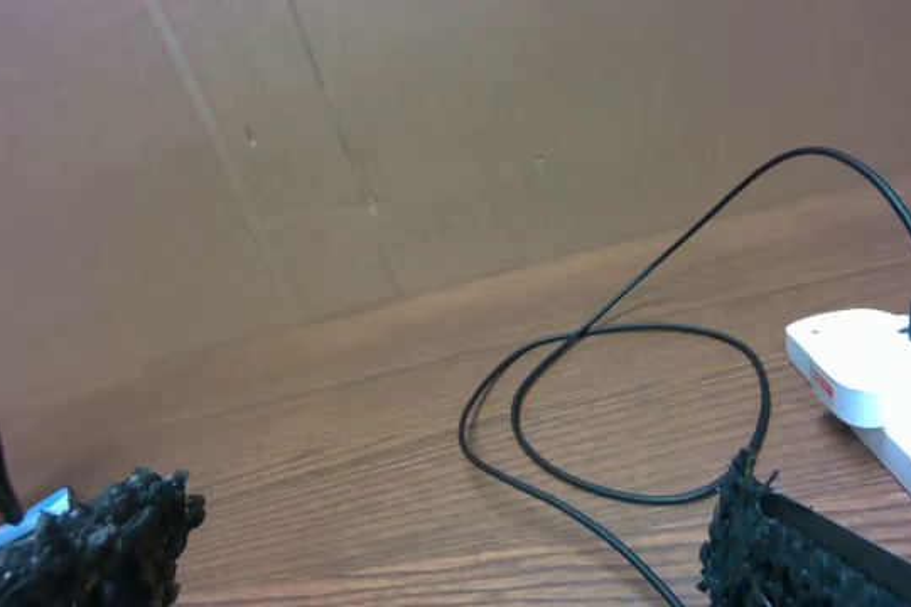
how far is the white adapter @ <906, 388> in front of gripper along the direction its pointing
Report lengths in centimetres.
It's 14.8 centimetres.
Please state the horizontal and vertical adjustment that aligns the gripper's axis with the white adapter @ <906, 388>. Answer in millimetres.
You'd move 216 millimetres right and 74 millimetres down.
